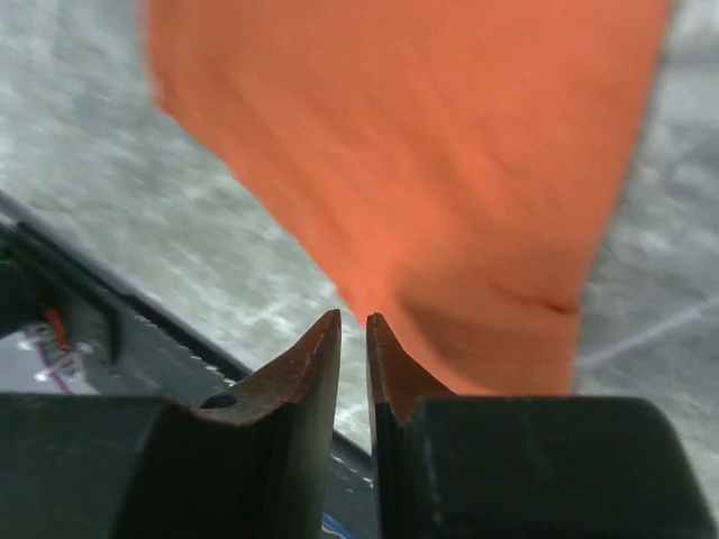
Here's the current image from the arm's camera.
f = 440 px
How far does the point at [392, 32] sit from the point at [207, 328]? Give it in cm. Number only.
20.0
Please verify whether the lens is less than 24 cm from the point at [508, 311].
yes
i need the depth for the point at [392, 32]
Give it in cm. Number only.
13.9
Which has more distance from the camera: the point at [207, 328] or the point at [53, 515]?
point at [207, 328]
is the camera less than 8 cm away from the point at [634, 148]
no
